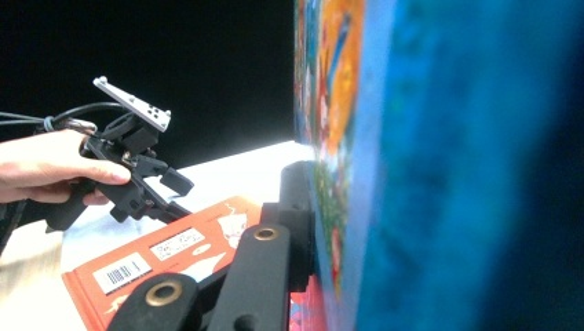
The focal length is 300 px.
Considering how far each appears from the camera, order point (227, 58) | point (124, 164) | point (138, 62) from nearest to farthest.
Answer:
point (124, 164), point (138, 62), point (227, 58)

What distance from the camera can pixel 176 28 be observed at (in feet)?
3.073

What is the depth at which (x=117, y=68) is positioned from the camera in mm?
880

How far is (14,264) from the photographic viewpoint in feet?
1.020

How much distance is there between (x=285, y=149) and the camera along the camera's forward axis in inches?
20.42

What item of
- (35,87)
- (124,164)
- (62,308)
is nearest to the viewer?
(62,308)

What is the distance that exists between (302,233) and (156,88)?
3.329 ft

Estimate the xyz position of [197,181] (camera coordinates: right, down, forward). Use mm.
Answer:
(-132, 21, 424)

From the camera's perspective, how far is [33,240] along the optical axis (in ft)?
1.128

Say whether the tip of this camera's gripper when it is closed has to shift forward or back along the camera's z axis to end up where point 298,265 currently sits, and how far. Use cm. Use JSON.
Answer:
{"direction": "back", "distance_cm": 1.9}

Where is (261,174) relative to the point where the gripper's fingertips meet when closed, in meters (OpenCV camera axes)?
(-0.053, 0.003, 0.327)

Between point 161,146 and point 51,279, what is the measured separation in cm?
80.4

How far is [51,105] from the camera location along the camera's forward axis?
82.4cm

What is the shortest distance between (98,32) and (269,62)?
1.906 ft

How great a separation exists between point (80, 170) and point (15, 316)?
0.448 feet

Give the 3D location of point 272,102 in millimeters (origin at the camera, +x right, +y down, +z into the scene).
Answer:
(-80, -271, 1271)

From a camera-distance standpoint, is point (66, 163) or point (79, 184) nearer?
point (66, 163)

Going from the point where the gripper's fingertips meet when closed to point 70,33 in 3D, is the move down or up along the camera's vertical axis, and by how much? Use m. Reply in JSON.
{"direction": "up", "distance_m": 0.363}

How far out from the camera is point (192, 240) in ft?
0.899

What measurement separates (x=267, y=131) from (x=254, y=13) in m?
0.467

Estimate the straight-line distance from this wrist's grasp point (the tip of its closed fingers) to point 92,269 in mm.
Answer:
222

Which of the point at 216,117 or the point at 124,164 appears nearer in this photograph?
the point at 124,164

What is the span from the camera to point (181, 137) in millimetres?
1076

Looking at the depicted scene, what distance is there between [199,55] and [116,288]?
933mm

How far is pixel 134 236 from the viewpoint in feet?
1.050

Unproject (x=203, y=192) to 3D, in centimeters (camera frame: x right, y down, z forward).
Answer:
(-11.7, 3.4, 39.7)

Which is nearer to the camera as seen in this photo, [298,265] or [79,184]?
[298,265]
